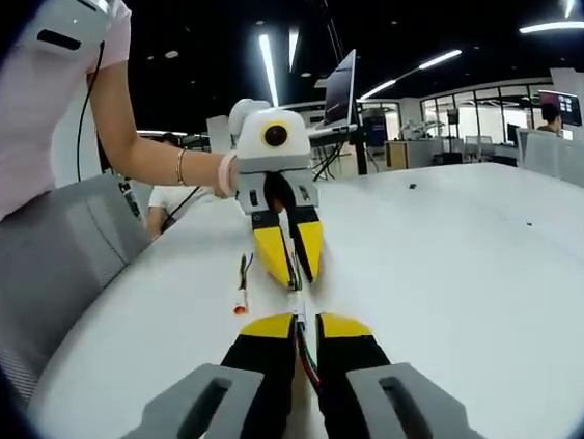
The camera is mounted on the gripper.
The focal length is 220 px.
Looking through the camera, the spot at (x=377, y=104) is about 505.4 cm away.
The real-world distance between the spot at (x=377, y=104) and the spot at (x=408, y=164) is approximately 205.7 cm.
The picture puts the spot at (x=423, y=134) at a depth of 438.0 cm.
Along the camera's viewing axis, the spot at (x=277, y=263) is 15.2 cm out.
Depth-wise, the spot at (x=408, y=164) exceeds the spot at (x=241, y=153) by 413.2 cm.
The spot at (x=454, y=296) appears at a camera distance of 12.2 cm.
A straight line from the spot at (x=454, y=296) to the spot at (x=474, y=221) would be 16.5 cm long.
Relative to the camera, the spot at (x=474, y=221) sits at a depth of 21.8 cm.
